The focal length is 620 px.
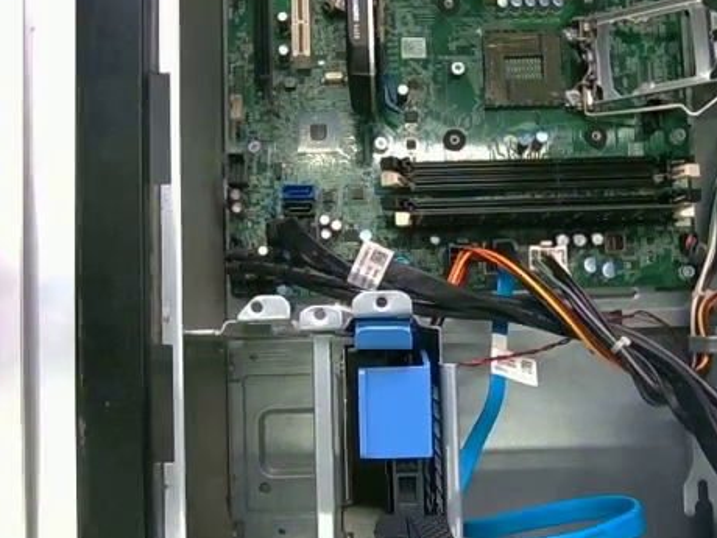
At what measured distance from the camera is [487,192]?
31.9 cm

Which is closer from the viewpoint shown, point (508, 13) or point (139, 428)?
point (139, 428)

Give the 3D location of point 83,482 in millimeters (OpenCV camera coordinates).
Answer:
(-72, 56, 159)

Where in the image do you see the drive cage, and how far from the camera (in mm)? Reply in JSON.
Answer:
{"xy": [271, 442], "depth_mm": 326}

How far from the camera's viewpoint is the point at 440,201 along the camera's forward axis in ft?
1.036

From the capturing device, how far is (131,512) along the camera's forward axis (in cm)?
15.8

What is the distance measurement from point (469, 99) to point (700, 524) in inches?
10.17

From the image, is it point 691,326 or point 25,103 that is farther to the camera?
point 25,103

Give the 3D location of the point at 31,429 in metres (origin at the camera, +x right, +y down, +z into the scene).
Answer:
(-0.180, 0.088, 0.336)

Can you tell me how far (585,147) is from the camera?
0.327m

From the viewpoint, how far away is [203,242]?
10.49 inches

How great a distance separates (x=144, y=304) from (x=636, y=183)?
25.7 cm

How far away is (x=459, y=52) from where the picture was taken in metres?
0.334

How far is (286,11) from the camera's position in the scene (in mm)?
333

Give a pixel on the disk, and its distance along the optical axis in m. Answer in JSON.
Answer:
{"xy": [392, 401], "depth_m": 0.176}

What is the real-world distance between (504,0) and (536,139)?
7.6 cm

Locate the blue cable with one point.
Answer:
(560, 526)

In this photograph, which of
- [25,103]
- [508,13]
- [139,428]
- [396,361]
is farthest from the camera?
[25,103]

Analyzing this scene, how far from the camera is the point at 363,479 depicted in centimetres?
17.9
